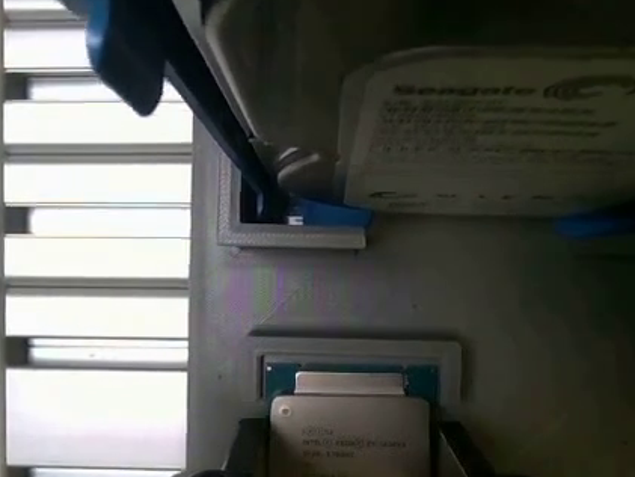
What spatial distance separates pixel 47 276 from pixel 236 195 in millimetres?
83

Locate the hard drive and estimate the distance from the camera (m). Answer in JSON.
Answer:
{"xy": [543, 127], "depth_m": 0.070}

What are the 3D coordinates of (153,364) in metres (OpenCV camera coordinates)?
(-0.049, 0.038, 0.175)

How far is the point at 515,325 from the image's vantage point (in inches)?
6.53

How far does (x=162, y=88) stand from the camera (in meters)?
0.052

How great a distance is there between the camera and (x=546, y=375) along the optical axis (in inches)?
6.52

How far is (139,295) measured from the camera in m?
0.176

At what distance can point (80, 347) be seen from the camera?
0.177 m

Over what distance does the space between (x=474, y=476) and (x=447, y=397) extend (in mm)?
40

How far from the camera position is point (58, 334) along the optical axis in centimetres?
17.7

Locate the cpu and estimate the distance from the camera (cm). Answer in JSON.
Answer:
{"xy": [350, 465], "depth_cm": 14.4}

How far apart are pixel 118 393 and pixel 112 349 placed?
0.013 m

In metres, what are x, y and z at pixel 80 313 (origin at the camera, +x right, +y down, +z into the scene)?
(-0.072, 0.023, 0.176)

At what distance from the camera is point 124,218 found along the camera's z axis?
177 millimetres

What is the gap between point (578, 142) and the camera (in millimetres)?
76

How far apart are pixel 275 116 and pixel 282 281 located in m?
0.104

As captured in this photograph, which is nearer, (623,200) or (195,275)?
(623,200)

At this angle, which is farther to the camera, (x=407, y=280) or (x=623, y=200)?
(x=407, y=280)
